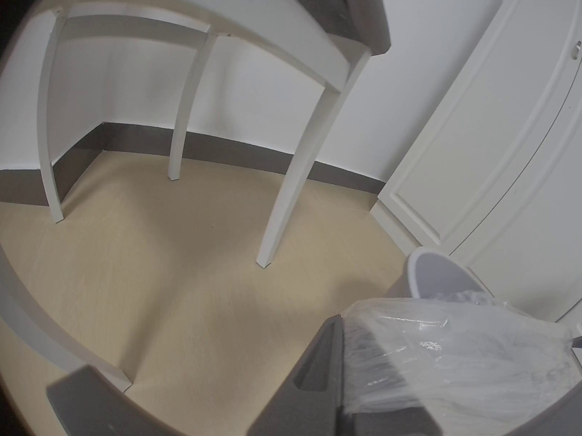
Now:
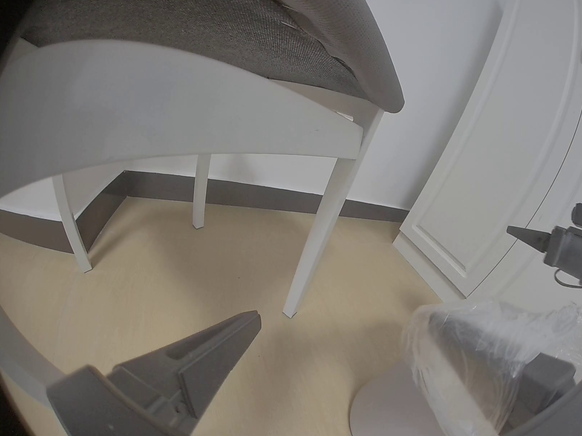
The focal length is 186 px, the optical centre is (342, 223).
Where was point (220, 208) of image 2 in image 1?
[196, 163]
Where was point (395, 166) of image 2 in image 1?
[377, 136]
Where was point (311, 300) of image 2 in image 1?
[285, 253]
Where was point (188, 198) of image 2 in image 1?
[165, 151]
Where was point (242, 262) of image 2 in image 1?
[217, 213]
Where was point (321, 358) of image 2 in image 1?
[294, 309]
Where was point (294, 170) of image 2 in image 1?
[275, 129]
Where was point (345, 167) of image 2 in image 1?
[328, 103]
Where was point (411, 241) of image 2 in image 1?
[388, 208]
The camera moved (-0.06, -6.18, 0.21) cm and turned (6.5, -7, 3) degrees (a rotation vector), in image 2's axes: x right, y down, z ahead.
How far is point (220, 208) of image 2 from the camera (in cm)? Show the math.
Same point in image 1: (196, 163)
Lens distortion: too large to triangulate
Estimated depth ≈ 57.8 cm
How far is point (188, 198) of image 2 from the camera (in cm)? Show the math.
Same point in image 1: (165, 151)
Lens distortion: too large to triangulate
Estimated depth ≈ 52.0 cm
